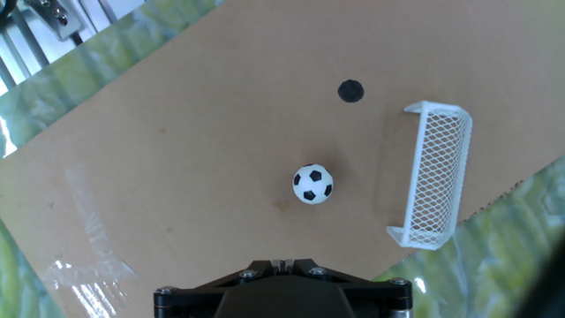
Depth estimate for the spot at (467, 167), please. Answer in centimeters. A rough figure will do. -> about 37 cm
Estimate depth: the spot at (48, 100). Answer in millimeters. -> about 389 mm
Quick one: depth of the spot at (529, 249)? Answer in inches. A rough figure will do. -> about 15 in
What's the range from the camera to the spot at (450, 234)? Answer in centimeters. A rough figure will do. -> about 36 cm
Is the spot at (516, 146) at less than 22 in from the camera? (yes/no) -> yes
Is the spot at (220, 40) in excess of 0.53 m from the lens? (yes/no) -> no
